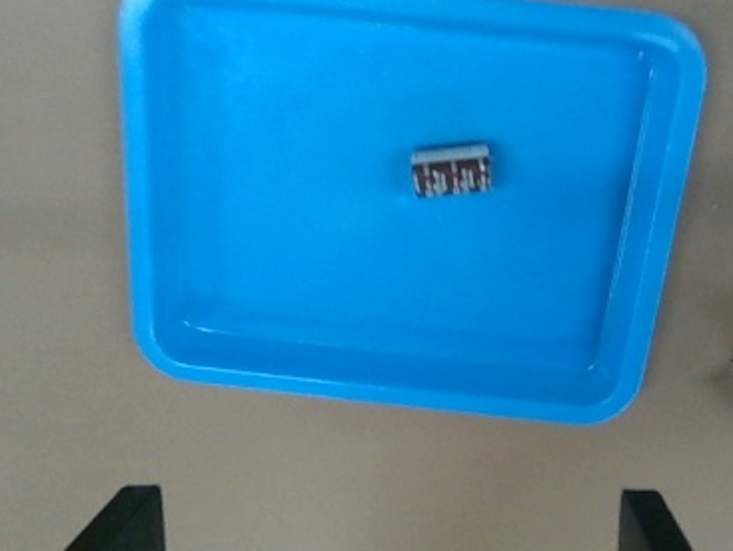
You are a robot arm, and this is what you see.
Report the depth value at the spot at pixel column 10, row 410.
That's 59.2 cm.

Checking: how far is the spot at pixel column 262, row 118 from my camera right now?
48.3 cm.

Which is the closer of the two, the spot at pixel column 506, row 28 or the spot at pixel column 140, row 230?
Should be the spot at pixel column 506, row 28.

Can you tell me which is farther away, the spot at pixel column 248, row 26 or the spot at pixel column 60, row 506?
The spot at pixel column 60, row 506.

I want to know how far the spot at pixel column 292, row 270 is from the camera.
The camera is 52.1 cm from the spot at pixel column 292, row 270.

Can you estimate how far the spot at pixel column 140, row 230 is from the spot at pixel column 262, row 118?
Around 10.2 cm, point to point.

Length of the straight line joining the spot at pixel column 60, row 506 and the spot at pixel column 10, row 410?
It's about 8.7 cm.

